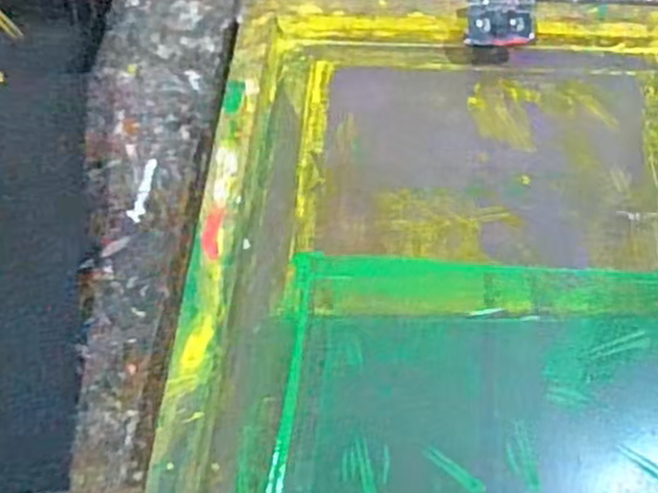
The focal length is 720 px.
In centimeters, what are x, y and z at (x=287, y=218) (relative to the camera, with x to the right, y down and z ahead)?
(-3.2, -2.5, 64.5)

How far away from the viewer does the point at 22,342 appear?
624mm

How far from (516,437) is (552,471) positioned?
3.6cm

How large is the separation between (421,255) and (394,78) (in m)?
0.198

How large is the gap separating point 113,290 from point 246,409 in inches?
6.57

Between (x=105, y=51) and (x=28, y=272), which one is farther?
(x=105, y=51)

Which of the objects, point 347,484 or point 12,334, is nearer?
point 347,484

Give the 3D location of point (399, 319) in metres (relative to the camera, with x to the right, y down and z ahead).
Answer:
(0.059, 0.059, 0.579)

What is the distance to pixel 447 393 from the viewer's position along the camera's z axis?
0.547 metres

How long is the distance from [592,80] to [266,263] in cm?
35.2

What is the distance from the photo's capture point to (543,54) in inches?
27.30

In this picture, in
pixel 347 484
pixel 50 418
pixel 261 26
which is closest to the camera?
pixel 347 484

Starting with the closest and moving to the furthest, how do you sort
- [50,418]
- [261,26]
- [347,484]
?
1. [347,484]
2. [50,418]
3. [261,26]

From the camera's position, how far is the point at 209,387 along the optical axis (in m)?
0.551

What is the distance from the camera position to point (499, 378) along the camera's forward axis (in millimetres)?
546

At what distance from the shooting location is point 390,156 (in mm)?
656

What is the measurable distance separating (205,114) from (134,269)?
0.536 ft

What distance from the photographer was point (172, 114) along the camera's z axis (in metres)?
0.720

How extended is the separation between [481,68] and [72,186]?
1.285ft

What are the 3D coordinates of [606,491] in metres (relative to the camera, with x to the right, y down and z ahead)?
(0.204, 0.180, 0.504)

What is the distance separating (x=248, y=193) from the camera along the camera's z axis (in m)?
0.644

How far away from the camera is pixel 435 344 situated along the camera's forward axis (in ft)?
1.855

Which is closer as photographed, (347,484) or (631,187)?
(347,484)
